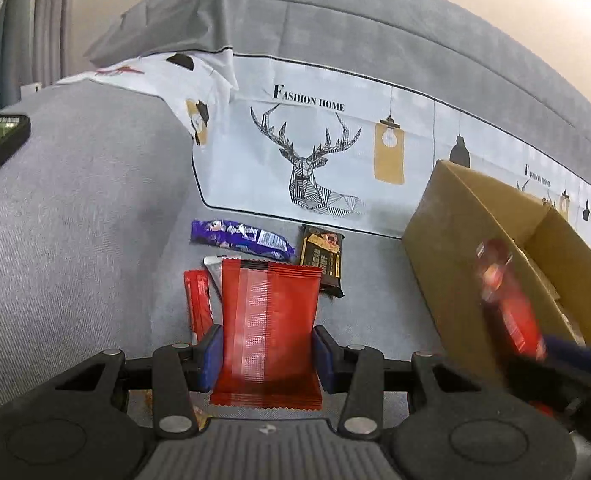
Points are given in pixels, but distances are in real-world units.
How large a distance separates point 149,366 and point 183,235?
0.253 meters

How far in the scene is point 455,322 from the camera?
0.961 ft

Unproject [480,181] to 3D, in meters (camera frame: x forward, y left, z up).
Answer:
(0.386, -0.266, 0.086)

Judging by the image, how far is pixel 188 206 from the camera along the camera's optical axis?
0.336 m

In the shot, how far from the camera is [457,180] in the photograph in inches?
12.97

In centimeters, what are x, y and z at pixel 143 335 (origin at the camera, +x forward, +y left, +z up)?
(20.0, 11.0, -6.9)

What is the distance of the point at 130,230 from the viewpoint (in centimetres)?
18.0

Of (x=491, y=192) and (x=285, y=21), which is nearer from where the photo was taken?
(x=491, y=192)

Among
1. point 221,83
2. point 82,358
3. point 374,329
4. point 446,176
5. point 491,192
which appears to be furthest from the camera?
point 221,83

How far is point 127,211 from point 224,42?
0.422 meters

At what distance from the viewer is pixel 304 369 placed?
0.139 metres

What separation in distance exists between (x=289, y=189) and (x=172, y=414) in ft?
1.386

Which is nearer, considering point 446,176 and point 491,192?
point 446,176

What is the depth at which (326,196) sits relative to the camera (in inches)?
18.66

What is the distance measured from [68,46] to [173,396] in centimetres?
94.3

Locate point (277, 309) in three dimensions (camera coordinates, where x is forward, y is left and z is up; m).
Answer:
(0.150, 0.008, -0.034)

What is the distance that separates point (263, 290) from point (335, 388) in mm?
71

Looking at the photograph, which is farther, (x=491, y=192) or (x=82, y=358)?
(x=491, y=192)

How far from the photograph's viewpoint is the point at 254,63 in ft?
1.584

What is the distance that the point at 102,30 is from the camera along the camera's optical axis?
56.0 centimetres

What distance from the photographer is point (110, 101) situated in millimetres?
213

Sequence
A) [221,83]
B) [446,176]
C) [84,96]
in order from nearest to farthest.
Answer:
[84,96] < [446,176] < [221,83]
